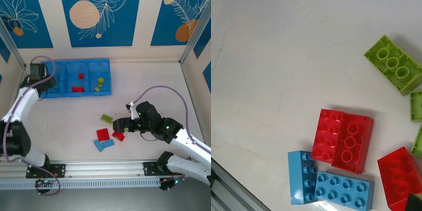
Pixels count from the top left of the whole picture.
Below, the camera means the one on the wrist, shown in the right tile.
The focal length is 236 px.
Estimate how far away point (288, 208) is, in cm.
32.0
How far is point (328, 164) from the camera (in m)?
0.295
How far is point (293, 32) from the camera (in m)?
0.372
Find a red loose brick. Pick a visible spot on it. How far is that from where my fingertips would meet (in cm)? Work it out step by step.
Where the fingertips would meet: at (299, 203), depth ≈ 9.4 cm
Red loose brick: at (403, 180), depth ≈ 20.9 cm
Forward = object depth − fingertip depth = 20.9 − 9.4 = 11.5 cm
Right of the fingertips ≈ 9.5 cm
Down from the fingertips ≈ 2.1 cm
Straight-line distance = √(forward² + right² + down²) = √(11.5² + 9.5² + 2.1²) = 15.1 cm
